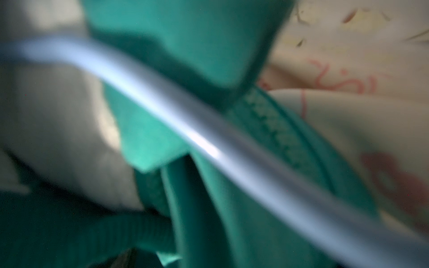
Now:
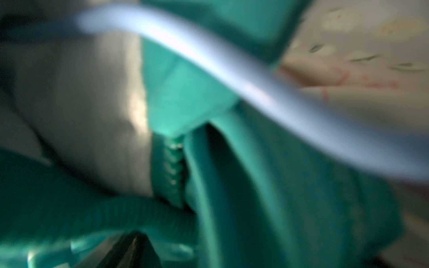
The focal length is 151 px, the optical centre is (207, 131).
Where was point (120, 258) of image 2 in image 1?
on the gripper
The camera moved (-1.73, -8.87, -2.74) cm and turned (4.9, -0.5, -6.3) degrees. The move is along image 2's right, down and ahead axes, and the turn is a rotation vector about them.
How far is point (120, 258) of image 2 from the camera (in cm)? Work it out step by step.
Match in image 1: it moves with the camera, so can't triangulate
Estimated depth ≈ 6.8 cm
